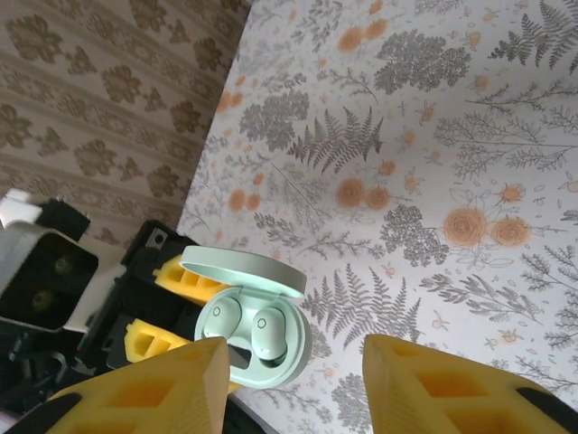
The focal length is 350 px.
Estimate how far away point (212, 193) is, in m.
0.644
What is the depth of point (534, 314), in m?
0.312
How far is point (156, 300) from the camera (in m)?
0.217
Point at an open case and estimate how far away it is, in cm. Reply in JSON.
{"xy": [293, 347], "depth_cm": 14.5}
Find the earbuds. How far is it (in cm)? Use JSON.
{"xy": [269, 326], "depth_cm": 14.8}
